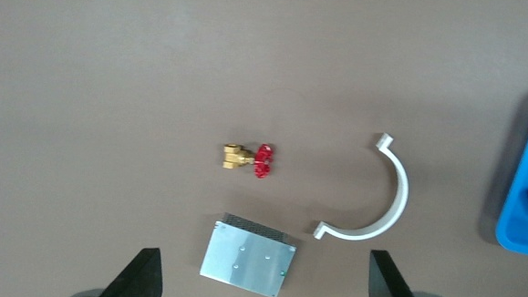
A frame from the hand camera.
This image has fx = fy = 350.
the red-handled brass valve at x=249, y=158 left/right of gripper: left
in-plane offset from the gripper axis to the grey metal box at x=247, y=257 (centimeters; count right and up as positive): (-5.3, -16.2)
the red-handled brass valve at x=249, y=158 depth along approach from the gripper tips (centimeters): 37.3
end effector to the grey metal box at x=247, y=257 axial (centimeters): 37.6
